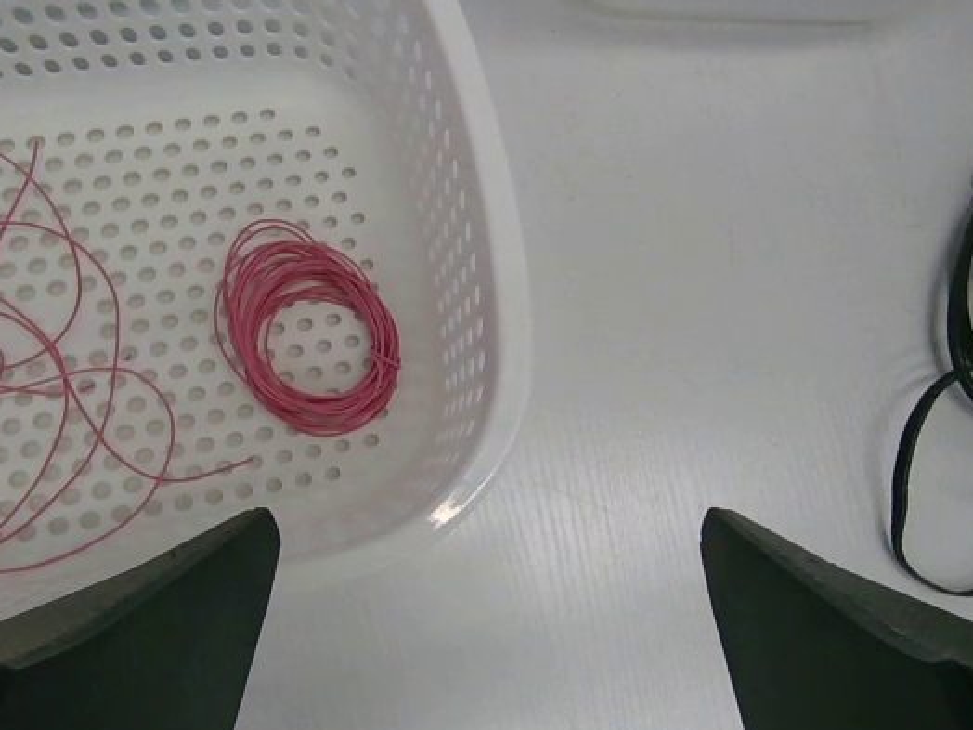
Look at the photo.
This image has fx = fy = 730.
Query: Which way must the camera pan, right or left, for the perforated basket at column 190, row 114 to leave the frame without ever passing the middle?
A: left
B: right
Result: B: right
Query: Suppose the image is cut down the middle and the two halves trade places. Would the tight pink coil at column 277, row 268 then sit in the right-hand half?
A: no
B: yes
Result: B: yes
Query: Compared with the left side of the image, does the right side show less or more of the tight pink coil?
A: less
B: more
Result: A: less
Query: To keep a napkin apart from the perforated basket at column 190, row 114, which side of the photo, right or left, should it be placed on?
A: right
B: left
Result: A: right
